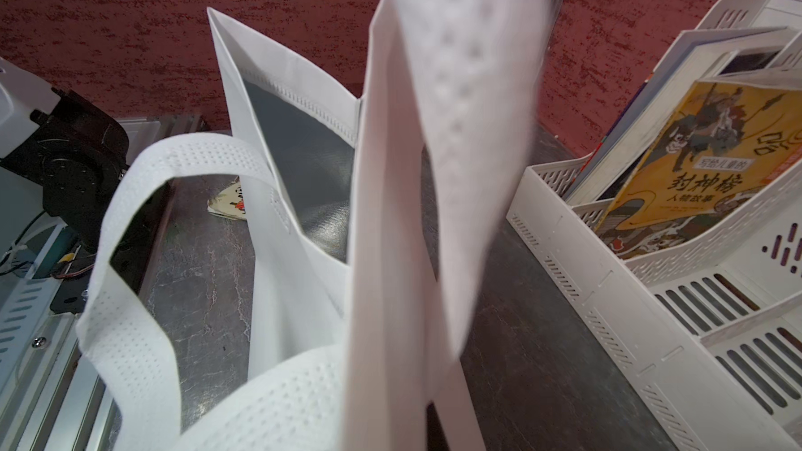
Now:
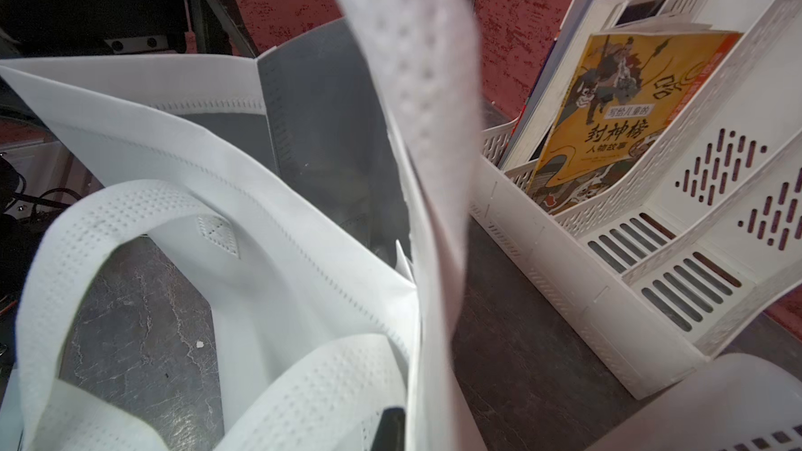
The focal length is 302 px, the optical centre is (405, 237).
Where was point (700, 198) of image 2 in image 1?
[793, 269]
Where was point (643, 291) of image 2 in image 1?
[717, 359]
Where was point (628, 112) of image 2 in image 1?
[721, 164]
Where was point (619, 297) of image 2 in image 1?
[694, 360]
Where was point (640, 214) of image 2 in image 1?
[714, 275]
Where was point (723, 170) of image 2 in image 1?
out of view
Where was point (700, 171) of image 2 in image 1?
[795, 239]
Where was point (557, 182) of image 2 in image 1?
[629, 226]
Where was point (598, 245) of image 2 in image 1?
[664, 300]
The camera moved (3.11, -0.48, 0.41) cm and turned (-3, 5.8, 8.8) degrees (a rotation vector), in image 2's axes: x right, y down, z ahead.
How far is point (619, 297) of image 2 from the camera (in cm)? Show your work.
In image 1: (694, 360)
Lens distortion: small
Corrected for the turn = (694, 360) rotated by (3, -5.8, -8.8) degrees = (649, 294)
Disparity in x = 649 - 619 = 30 px
Pixels from centre = 649 - 405 = 244 px
Depth = (focal length * move right - pixels from centre * move ahead) / disparity = (302 * 3.11 - 244 * 0.41) / 30 = (939.22 - 100.04) / 30 = 839.18 / 30 = 28.0 cm
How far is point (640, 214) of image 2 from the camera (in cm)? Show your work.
In image 1: (714, 275)
Lens distortion: small
Corrected for the turn = (714, 275) rotated by (3, -5.8, -8.8) degrees = (658, 215)
Disparity in x = 658 - 640 = 18 px
Pixels from centre = 658 - 405 = 253 px
Depth = (focal length * move right - pixels from centre * move ahead) / disparity = (302 * 3.11 - 253 * 0.41) / 18 = (939.22 - 103.73) / 18 = 835.49 / 18 = 46.4 cm
